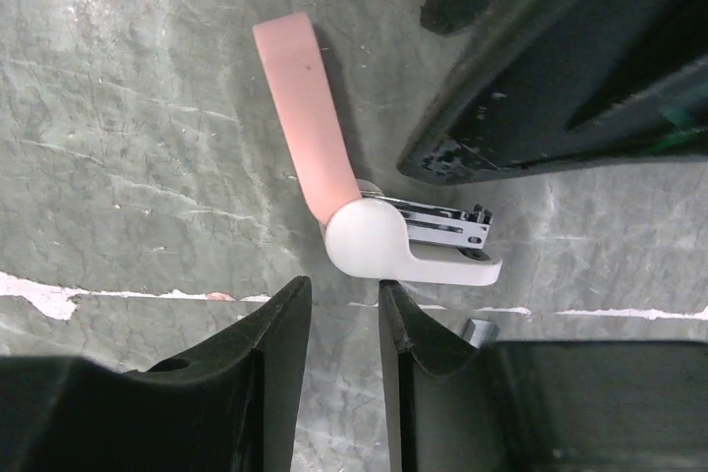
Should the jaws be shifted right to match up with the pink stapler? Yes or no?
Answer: Yes
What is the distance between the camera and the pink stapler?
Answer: 13.1cm
